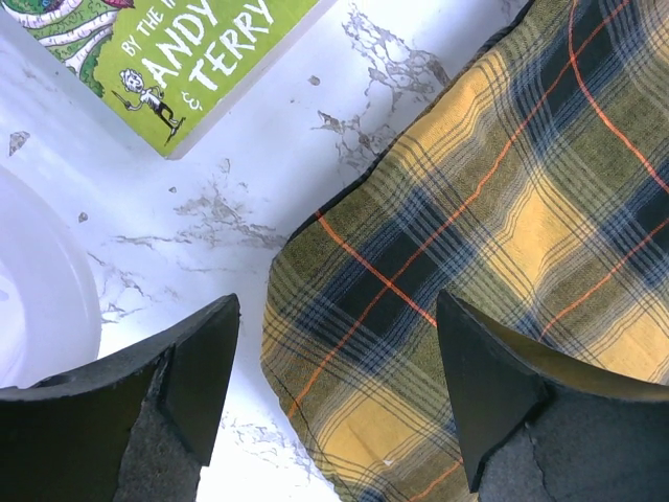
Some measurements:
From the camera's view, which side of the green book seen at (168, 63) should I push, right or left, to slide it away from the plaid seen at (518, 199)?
right
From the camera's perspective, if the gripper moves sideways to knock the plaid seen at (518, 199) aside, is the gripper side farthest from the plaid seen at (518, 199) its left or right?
left
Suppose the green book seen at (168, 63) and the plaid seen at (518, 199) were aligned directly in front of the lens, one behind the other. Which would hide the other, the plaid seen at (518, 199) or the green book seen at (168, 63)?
the green book
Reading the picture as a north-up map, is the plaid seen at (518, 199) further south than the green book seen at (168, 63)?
yes
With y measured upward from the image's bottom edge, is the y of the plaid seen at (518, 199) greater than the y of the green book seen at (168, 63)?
no
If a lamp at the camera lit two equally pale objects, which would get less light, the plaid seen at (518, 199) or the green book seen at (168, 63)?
the plaid
